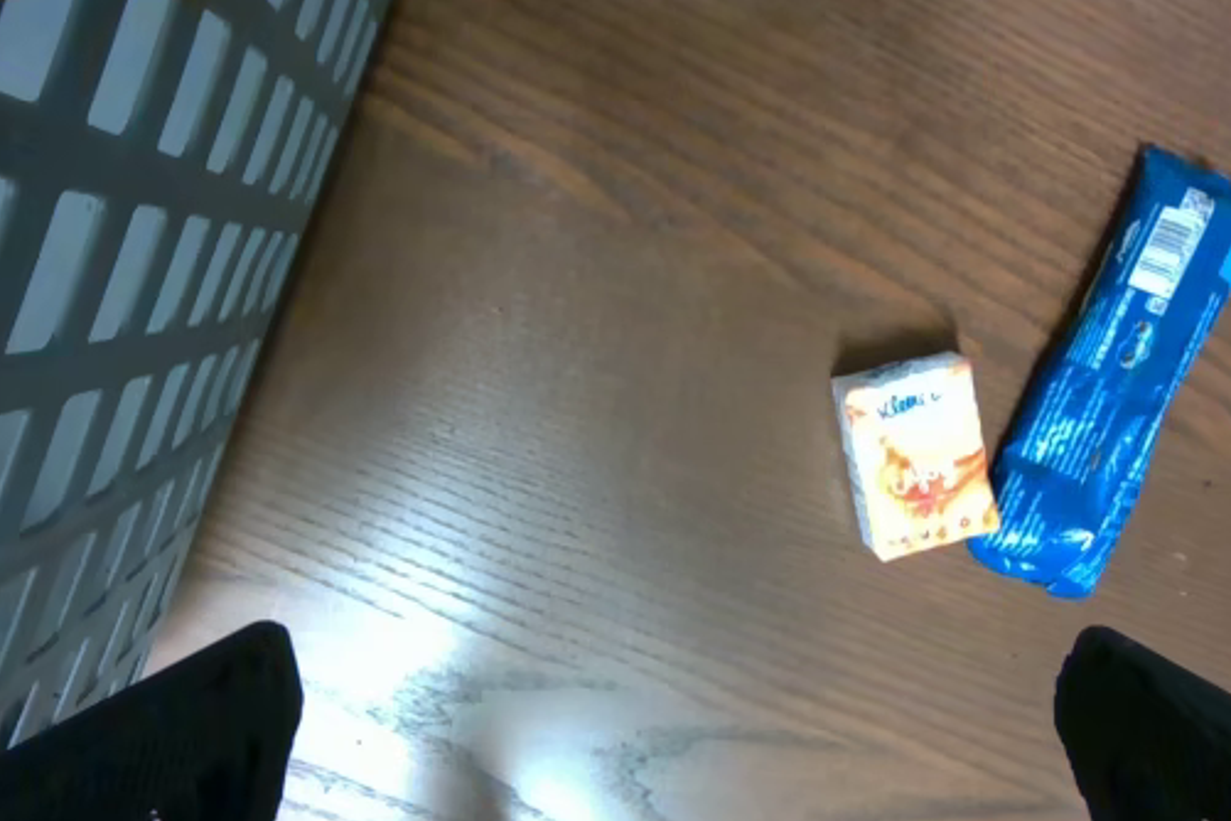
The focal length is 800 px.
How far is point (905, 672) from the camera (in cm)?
35.6
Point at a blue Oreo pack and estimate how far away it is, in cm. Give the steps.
Position in the image: (1070, 470)
Opposite edges: (1019, 579), (1215, 176)
Apparent span = √((1215 − 1019)² + (579 − 176)²) = 448 px
Real span ≈ 18.5 cm
Depth = focal length × real span / apparent span = 800 × 18.5 / 448 = 33.0 cm
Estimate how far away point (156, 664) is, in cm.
31.3
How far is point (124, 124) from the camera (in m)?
0.124
